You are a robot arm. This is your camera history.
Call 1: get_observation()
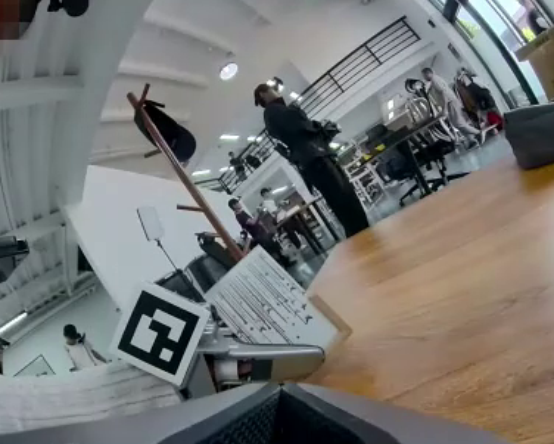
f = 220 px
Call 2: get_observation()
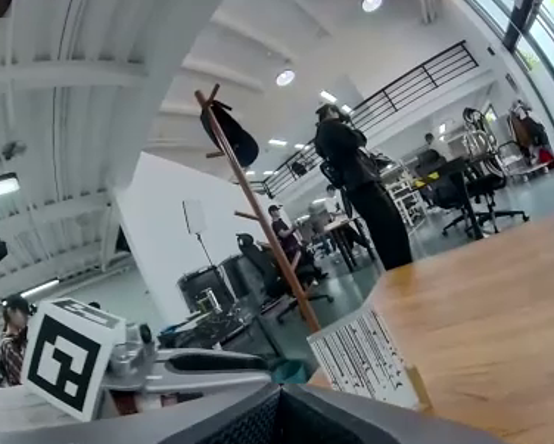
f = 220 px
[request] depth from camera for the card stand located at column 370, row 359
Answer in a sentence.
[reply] That's 0.7 feet.
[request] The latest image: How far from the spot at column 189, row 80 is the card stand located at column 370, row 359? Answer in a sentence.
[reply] It comes to 18.0 feet.
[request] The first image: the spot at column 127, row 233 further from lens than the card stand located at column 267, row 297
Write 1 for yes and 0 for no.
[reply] 1
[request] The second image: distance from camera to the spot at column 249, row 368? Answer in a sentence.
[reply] I'd estimate 0.6 feet.
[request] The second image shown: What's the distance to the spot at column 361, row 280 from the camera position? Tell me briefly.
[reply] Roughly 8.4 feet from the viewpoint.
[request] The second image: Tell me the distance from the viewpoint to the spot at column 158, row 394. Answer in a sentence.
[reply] The depth is 0.4 feet.
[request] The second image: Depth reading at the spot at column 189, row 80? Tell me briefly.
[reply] 14.0 feet or so.
